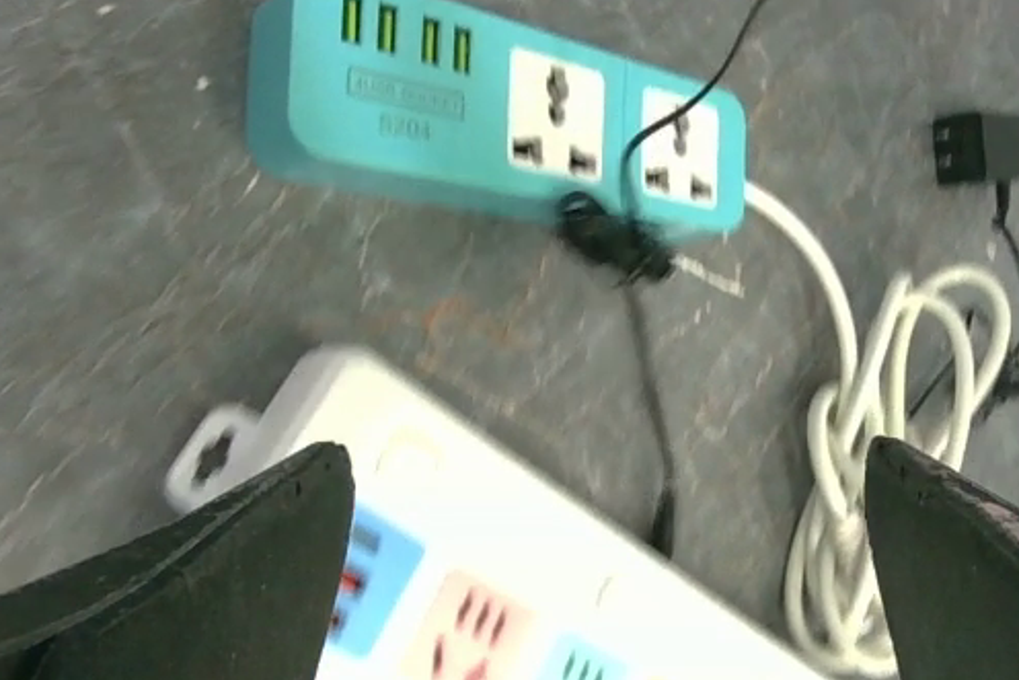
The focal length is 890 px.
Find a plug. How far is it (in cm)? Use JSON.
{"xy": [980, 140], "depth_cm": 43.7}
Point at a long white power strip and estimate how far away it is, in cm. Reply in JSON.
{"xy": [533, 654], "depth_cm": 25.1}
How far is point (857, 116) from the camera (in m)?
0.403
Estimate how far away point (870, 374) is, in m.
0.356
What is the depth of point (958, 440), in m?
0.363
